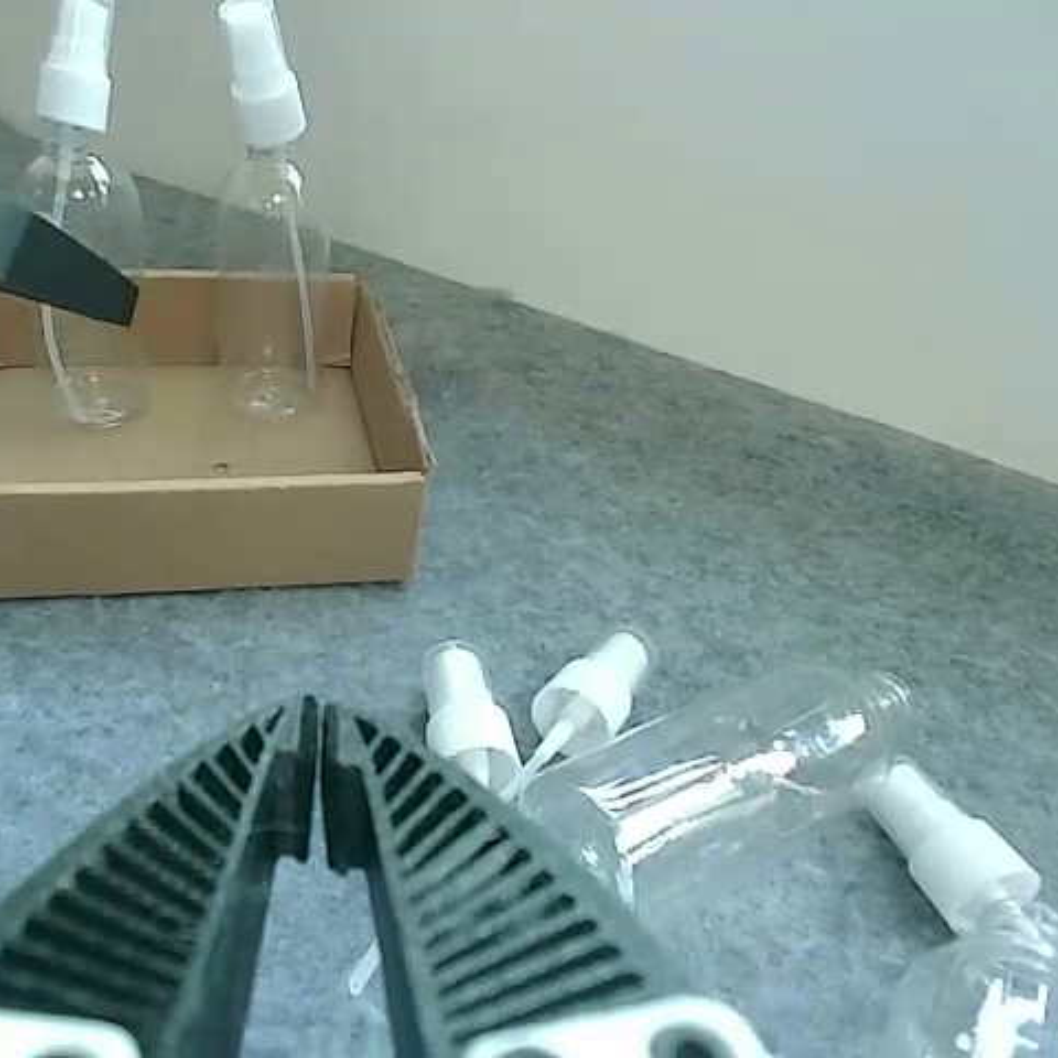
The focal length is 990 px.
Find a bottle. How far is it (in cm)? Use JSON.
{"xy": [272, 243], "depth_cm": 35.5}
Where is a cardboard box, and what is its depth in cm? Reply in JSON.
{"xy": [12, 501], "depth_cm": 27.8}
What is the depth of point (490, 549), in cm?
34.3
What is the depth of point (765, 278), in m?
0.437
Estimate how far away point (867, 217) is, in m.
0.403
